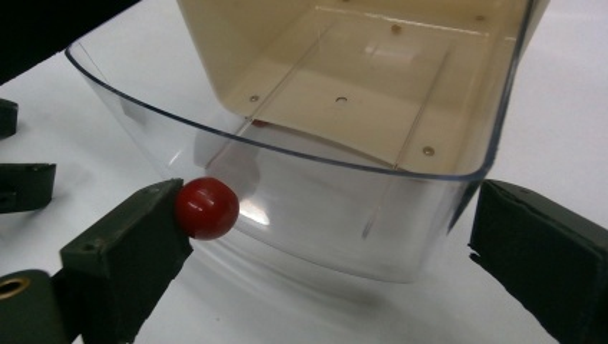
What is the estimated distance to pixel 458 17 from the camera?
0.208m

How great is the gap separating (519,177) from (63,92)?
0.977ft

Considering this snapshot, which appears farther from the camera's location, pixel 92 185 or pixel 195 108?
pixel 195 108

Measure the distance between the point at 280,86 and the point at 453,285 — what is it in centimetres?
13.8

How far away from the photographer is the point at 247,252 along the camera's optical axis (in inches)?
5.37

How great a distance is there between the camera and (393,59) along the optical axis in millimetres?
198

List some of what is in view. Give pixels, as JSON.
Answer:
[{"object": "shiny red knob", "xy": [207, 208]}, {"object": "drawer", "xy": [323, 194]}]

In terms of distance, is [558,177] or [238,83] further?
[238,83]

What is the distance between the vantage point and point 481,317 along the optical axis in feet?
0.364

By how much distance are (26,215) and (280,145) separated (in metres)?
0.139

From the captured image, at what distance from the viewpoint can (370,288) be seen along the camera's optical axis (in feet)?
0.398

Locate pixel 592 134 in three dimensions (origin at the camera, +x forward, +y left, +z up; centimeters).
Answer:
(15.2, -14.2, 1.9)

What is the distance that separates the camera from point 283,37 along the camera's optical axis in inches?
8.35

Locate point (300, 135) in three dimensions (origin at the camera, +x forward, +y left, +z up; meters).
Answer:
(0.175, 0.002, 0.020)

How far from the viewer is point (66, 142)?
0.195 metres

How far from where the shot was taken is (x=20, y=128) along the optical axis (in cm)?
21.0

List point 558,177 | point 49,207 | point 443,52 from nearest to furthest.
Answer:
point 558,177 < point 49,207 < point 443,52
